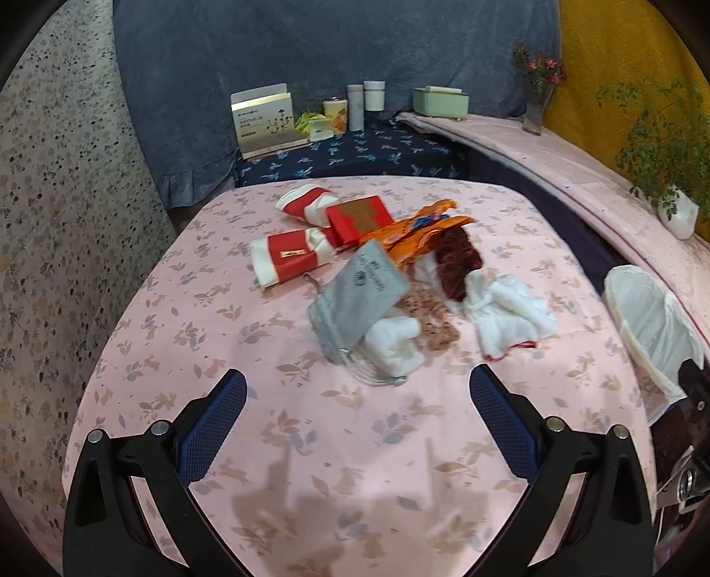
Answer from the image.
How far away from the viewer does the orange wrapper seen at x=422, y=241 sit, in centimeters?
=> ~24.2 centimeters
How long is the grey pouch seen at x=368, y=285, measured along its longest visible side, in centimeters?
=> ~10.1 centimeters
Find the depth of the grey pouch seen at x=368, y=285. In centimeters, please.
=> ~22.1 centimeters
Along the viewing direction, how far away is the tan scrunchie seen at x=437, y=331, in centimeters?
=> ~21.6 centimeters
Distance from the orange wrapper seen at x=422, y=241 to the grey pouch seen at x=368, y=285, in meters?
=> ~0.068 meters
